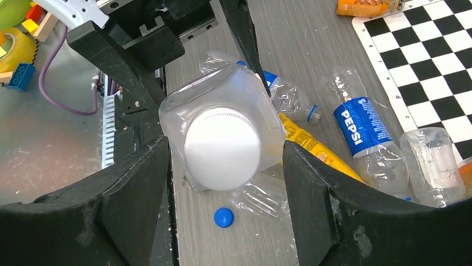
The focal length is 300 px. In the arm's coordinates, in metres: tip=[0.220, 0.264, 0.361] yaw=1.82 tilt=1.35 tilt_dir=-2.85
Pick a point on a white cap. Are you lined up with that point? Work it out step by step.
White cap: pixel (223, 140)
Spot straight below the gripper: (223, 145)
Offset right in the image ≈ 0.000 m
Offset up in the image ≈ 0.002 m
Image right, in the arm's axes = (cos(yaw), sin(yaw)) = (cos(1.82), sin(1.82)) = (-0.247, 0.969)
Image up, in the arm's axes = (-sin(yaw), cos(yaw)) = (-0.969, -0.247)
Move = offset right · image right + offset up · image up = 0.000 · (-0.247, 0.969) + 0.002 · (-0.969, -0.247) = (-0.002, 0.000) m
New position = tip + move = (0.220, 0.264) + (-0.002, 0.000) = (0.218, 0.264) m
Distance to move = √((-0.002)² + 0.000²) = 0.002 m
Lined up (within 0.02 m)? 0.002 < 0.02, so yes
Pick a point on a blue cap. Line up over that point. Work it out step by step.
Blue cap: pixel (223, 214)
Spot straight below the gripper: (223, 145)
Offset right in the image ≈ -0.073 m
Offset up in the image ≈ 0.011 m (as if seen from straight overhead; perspective puts the point's pixel below the landing spot)
Image right, in the arm's axes = (cos(yaw), sin(yaw)) = (cos(1.82), sin(1.82)) = (-0.247, 0.969)
Image up, in the arm's axes = (-sin(yaw), cos(yaw)) = (-0.969, -0.247)
Move = offset right · image right + offset up · image up = -0.073 · (-0.247, 0.969) + 0.011 · (-0.969, -0.247) = (0.007, -0.073) m
New position = tip + move = (0.220, 0.264) + (0.007, -0.073) = (0.227, 0.191) m
Distance to move = √(0.007² + (-0.073)²) = 0.073 m
Lined up already (within 0.02 m)? 0.073 ≥ 0.02, so no
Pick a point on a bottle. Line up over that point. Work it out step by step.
Bottle: pixel (379, 162)
Spot straight below the gripper: (223, 145)
Offset right in the image ≈ 0.158 m
Offset up in the image ≈ 0.068 m (as if seen from straight overhead; perspective puts the point's pixel below the landing spot)
Image right, in the arm's axes = (cos(yaw), sin(yaw)) = (cos(1.82), sin(1.82)) = (-0.247, 0.969)
Image up, in the arm's axes = (-sin(yaw), cos(yaw)) = (-0.969, -0.247)
Move = offset right · image right + offset up · image up = 0.158 · (-0.247, 0.969) + 0.068 · (-0.969, -0.247) = (-0.105, 0.136) m
New position = tip + move = (0.220, 0.264) + (-0.105, 0.136) = (0.115, 0.400) m
Distance to move = √((-0.105)² + 0.136²) = 0.172 m
Lined up already (within 0.02 m)? 0.172 ≥ 0.02, so no
